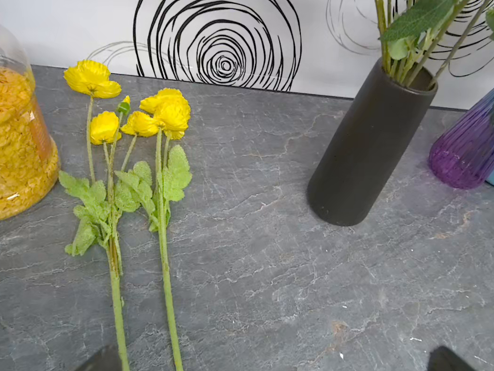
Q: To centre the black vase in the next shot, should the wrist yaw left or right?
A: right
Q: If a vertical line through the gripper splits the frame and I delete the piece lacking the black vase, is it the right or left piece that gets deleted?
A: left
